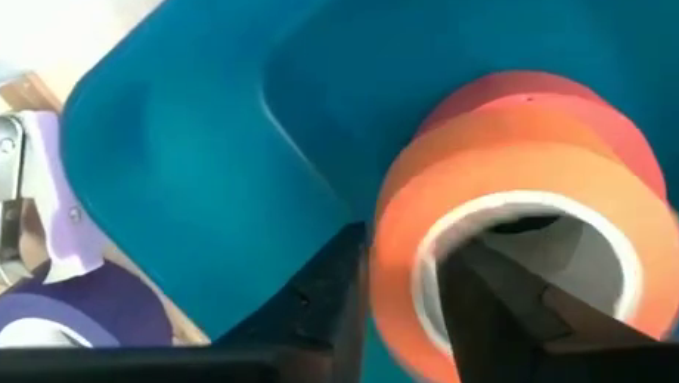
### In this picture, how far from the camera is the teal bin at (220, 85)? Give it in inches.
about 4.9 in

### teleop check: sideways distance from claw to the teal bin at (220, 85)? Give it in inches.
1.9 in left

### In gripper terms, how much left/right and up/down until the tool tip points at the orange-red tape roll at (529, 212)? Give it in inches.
0.8 in right and 0.6 in up

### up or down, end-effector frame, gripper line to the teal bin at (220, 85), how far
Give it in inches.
1.2 in up

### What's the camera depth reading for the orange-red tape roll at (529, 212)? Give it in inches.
about 3.4 in

